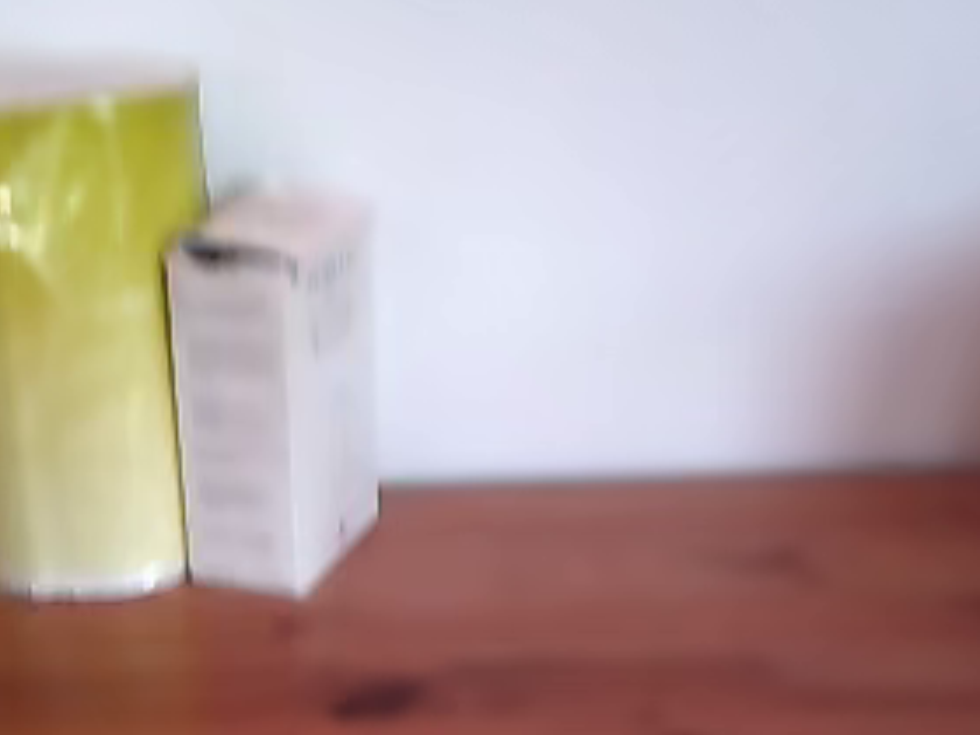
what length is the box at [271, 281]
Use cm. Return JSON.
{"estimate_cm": 16.8}
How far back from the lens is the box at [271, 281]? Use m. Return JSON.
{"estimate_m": 0.615}
